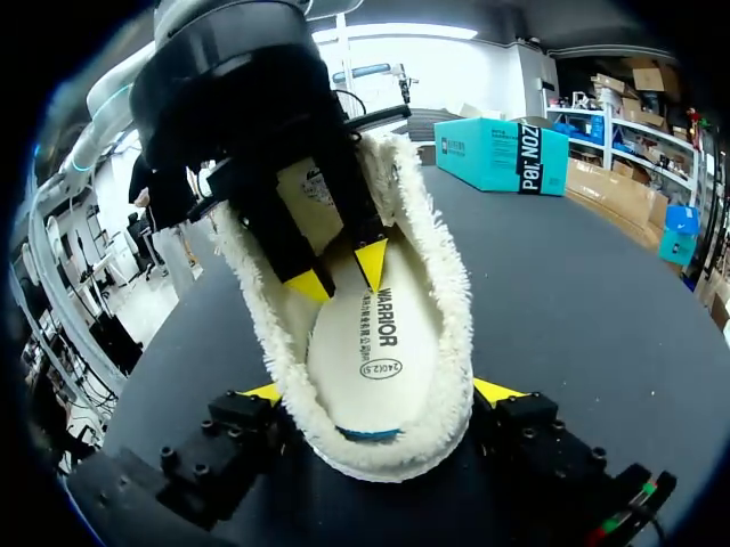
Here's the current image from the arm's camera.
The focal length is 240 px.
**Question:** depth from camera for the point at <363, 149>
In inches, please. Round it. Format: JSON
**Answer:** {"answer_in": 4}

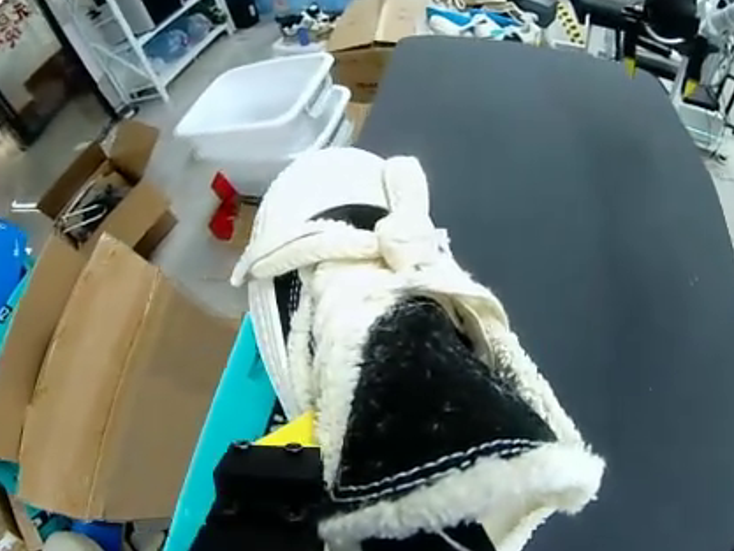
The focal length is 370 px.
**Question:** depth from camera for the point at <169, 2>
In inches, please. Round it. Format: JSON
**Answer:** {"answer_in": 80}

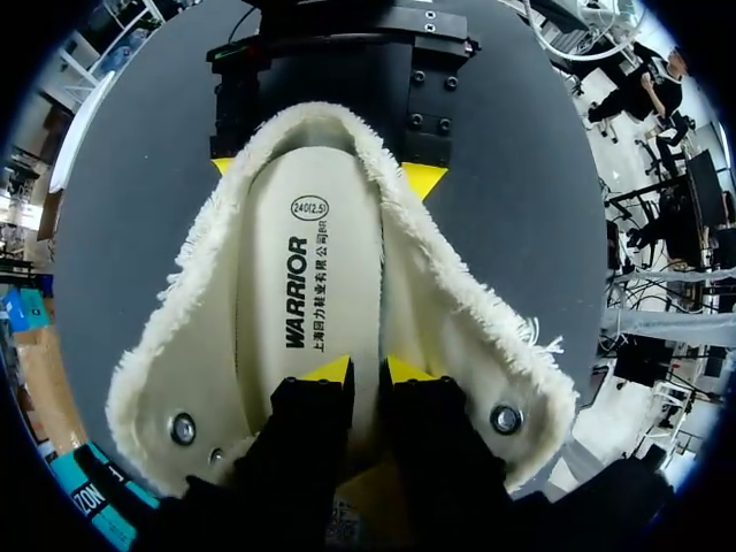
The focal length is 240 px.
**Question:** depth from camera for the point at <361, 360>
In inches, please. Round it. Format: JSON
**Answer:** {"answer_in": 4}

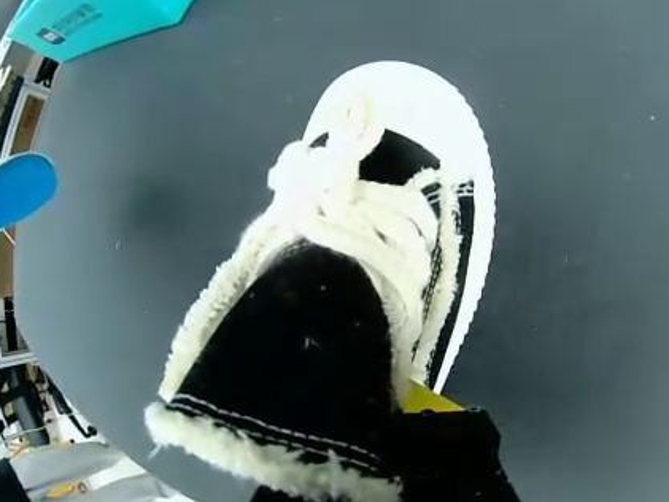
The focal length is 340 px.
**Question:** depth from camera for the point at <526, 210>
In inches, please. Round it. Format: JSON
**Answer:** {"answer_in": 7}

